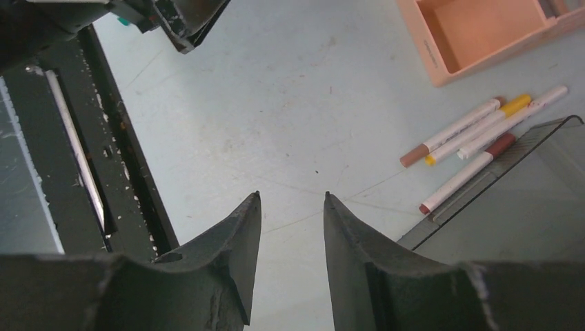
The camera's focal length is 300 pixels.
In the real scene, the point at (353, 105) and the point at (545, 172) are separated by 21 cm, point to point.
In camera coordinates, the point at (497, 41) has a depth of 30 cm.
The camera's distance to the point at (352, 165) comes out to 34 cm.
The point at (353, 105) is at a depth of 34 cm.
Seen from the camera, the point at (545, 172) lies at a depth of 31 cm.
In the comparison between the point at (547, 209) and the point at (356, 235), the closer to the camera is the point at (356, 235).
